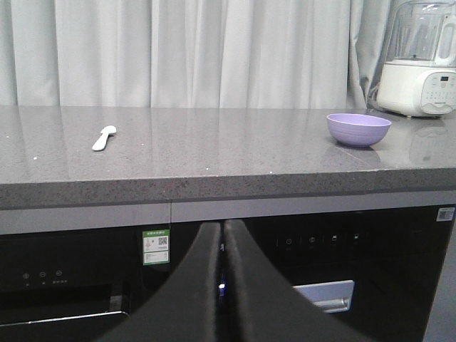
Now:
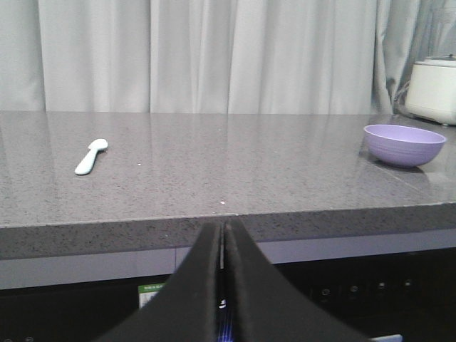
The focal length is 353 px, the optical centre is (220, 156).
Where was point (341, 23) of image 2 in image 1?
[318, 28]
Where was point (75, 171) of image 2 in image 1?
[92, 148]
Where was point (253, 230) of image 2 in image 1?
[229, 188]
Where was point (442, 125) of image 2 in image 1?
[407, 117]
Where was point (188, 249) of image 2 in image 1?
[180, 202]
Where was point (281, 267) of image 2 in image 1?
[253, 220]
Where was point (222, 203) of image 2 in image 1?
[207, 169]
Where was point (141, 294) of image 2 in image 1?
[144, 238]
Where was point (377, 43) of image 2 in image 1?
[351, 46]
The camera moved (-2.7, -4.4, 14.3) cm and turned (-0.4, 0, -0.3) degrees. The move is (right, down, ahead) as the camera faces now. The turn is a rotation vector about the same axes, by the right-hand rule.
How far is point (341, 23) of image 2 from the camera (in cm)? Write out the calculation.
Match in image 1: (318, 28)
Lens distortion: small
With the camera's turn undone = (318, 28) rotated by (0.4, 0, 0.3) degrees = (319, 26)
Disparity in x = 319 - 341 = -22 px
Pixels from centre = 319 - 220 = 99 px
Depth = (focal length × move right - pixels from centre × move ahead) / disparity = (353 × (-2.7) - 99 × 14.3) / (-22) = (-953.1 - 1415.7) / (-22) = -2368.8 / (-22) = 107.7 cm
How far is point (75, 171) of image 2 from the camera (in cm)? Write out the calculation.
Match in image 1: (92, 148)
Lens distortion: small
With the camera's turn undone = (92, 148) rotated by (0.4, 0, 0.3) degrees = (92, 145)
Disparity in y = 145 - 171 = -26 px
Pixels from centre = 145 - 156 = -11 px
Depth = (focal length × move down - pixels from centre × move ahead) / disparity = (353 × (-4.4) - (-11) × 14.3) / (-26) = (-1553.2 - (-157.3)) / (-26) = -1395.9 / (-26) = 53.7 cm
